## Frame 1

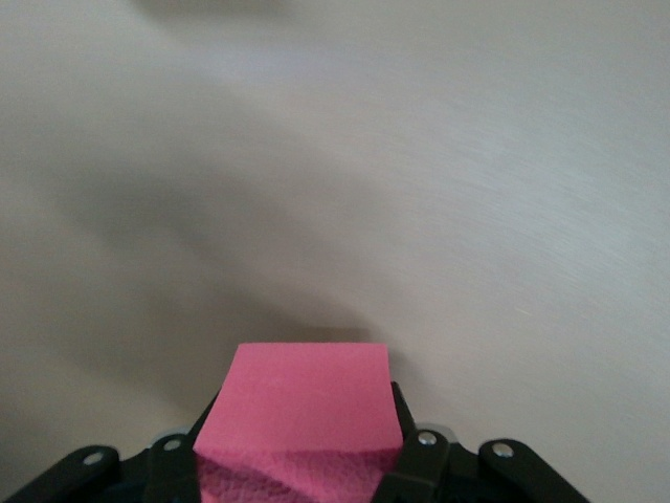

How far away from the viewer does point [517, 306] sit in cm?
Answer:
approximately 17.1 centimetres
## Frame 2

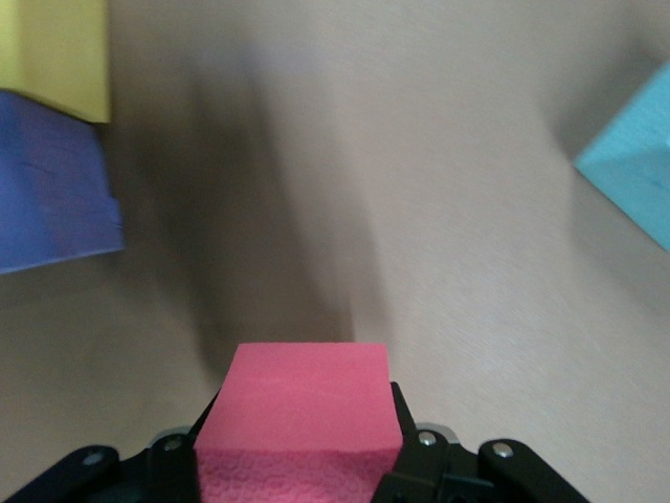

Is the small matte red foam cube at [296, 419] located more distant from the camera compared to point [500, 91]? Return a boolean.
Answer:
false
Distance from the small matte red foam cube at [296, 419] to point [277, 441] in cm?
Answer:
approximately 0.9 centimetres
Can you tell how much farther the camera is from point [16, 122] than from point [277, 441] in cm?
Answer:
approximately 3.6 centimetres
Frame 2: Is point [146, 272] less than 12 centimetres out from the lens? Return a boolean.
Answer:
false
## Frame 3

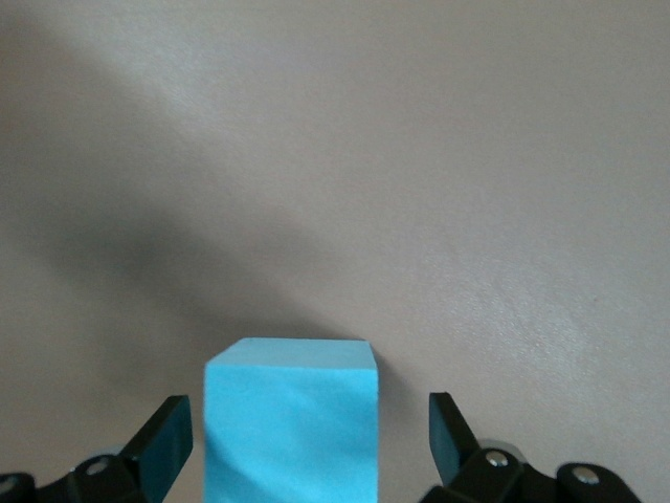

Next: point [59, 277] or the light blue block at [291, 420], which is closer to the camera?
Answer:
the light blue block at [291, 420]
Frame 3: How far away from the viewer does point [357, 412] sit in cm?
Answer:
approximately 13.4 centimetres
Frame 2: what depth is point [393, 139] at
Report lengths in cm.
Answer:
approximately 19.0 centimetres
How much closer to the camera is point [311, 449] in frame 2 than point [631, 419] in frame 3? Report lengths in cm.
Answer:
9.2 centimetres
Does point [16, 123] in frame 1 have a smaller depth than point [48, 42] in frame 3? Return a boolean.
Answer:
true
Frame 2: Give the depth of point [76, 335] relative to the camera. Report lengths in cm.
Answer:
approximately 20.7 centimetres
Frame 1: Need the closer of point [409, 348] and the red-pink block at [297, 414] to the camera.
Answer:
the red-pink block at [297, 414]
